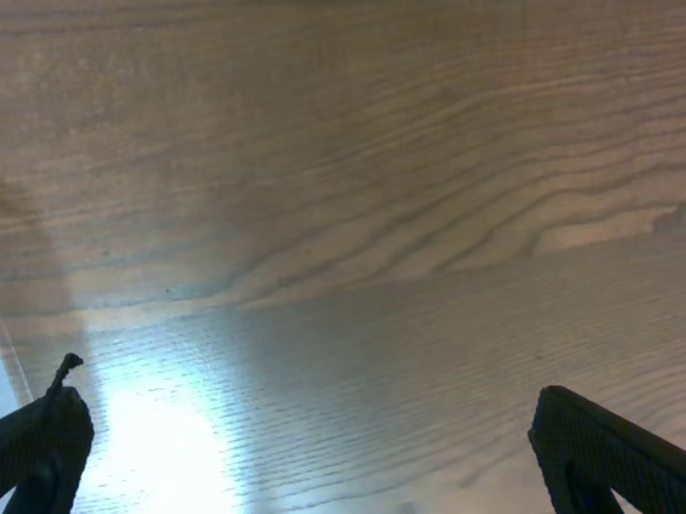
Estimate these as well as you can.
For my depth test, please say which of the point at (197, 70) and the point at (466, 386) is the farther object.
Answer:
the point at (466, 386)
Is the point at (12, 299) farther from the camera than the point at (496, 193), or is it the other way around?
Answer:
the point at (496, 193)
Estimate the distance from the camera to the point at (582, 186). Use meters.
Answer:
0.357 m
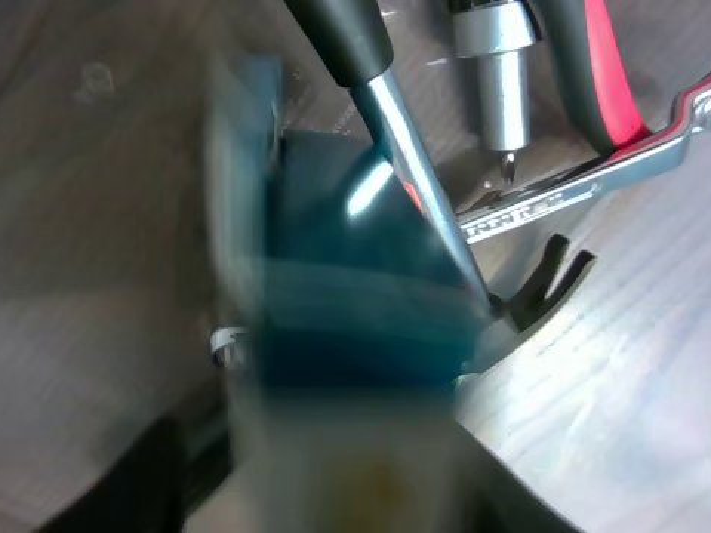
For my depth test, please say which of the point at (162, 385) and the point at (462, 471) is the farther object.
Answer:
the point at (162, 385)
Is the point at (670, 319) farther from the camera than the point at (85, 470), or is it the other way around?
Answer:
the point at (670, 319)
Estimate the distance from the camera to the point at (145, 481). Use meters.
Answer:
0.067 m
